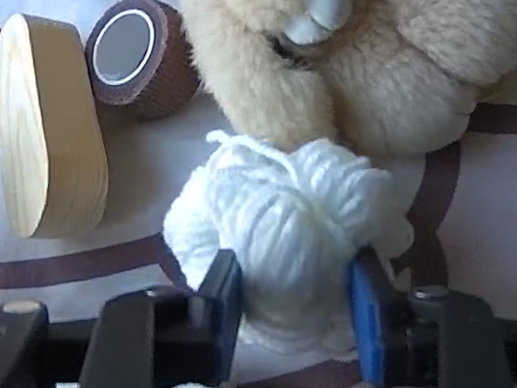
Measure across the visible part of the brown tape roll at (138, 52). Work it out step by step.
Actual size ~ 4.6 cm
Edges: (121, 1), (155, 118)
Size in pixels = sqrt((155 - 121)**2 + (118 - 1)**2) = 122 px
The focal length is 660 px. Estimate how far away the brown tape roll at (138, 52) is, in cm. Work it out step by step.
Distance from the camera = focal length * actual size / size in pixels = 660 * 4.6 / 122 = 24.9 cm
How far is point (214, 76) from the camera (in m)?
0.20
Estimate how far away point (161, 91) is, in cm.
22.9
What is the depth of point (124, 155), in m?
0.24
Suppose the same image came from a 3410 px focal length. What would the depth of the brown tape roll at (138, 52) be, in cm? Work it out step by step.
Distance from the camera = focal length * actual size / size in pixels = 3410 * 4.6 / 122 = 128.6 cm
